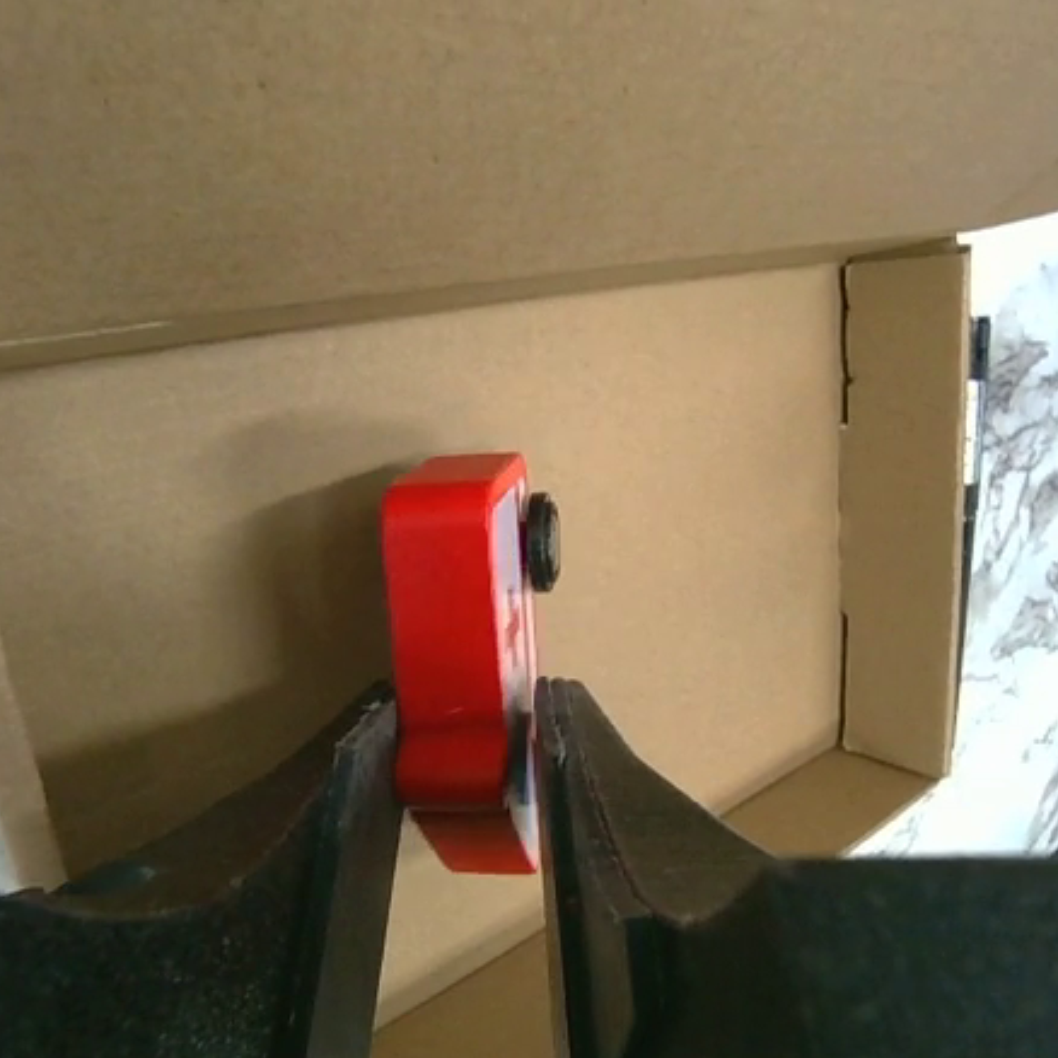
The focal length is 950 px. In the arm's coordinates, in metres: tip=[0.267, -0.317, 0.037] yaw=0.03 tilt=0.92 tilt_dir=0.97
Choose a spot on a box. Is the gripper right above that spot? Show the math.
Box: pixel (295, 245)
Going straight down, the gripper lands at: (470, 700)
Gap right in the picture ≈ -0.036 m
Gap up in the picture ≈ 0.062 m
Picture right, in the arm's axes = (cos(yaw), sin(yaw)) = (cos(0.03), sin(0.03)) = (1.000, 0.030)
Picture up, in the arm's axes = (-sin(yaw), cos(yaw)) = (-0.030, 1.000)
Move = gap right · picture right + gap up · picture up = -0.036 · (1.000, 0.030) + 0.062 · (-0.030, 1.000) = (-0.038, 0.061) m
New position = tip + move = (0.267, -0.317) + (-0.038, 0.061) = (0.229, -0.256) m
Distance to move = √((-0.038)² + 0.061²) = 0.072 m
Lined up (within 0.02 m)? 0.072 ≥ 0.02, so no
